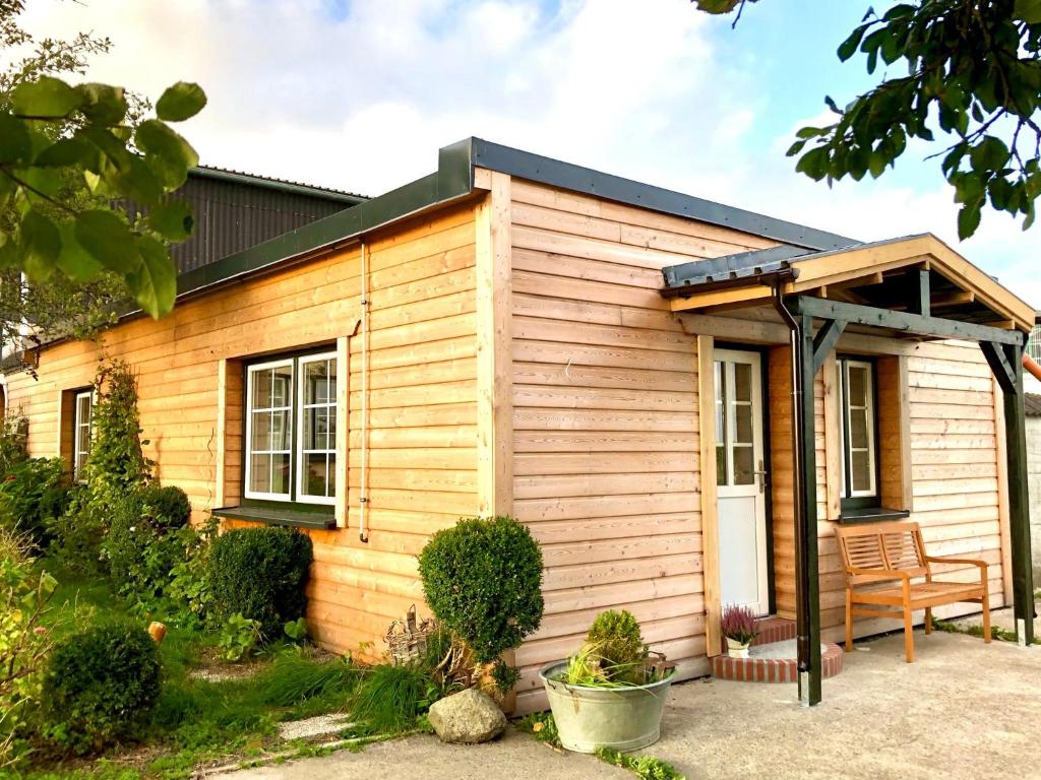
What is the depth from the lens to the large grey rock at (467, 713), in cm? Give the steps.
Edge pixels: (427, 717), (506, 717)
Actual span across the line of sight ≈ 40.1 cm
Span in pixels = 506 − 427 = 79 px
Focal length ≈ 880 px
Distance = focal length × actual span ÷ span in pixels = 880 × 40.1 ÷ 79 = 446.7 cm
